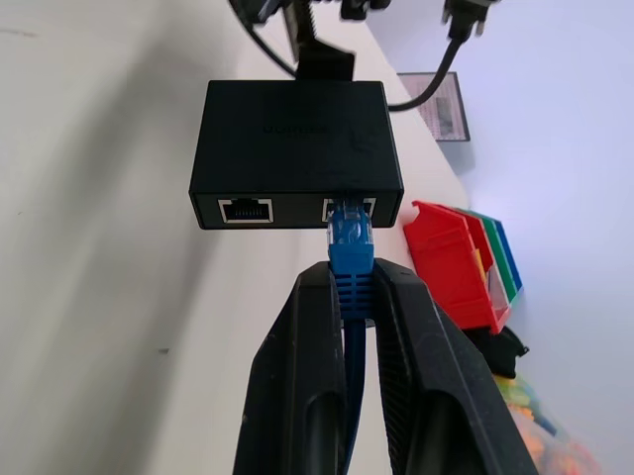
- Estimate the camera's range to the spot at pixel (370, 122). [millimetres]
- 132 mm or so.
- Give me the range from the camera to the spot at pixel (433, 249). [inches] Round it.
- The camera is 20 in from the spot at pixel (433, 249).
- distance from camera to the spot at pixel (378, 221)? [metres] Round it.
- I'd estimate 0.13 m.
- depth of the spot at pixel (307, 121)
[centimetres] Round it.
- The camera is 13 cm from the spot at pixel (307, 121).
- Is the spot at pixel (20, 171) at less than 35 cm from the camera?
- Yes.
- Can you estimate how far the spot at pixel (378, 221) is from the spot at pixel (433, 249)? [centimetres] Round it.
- Close to 41 cm.
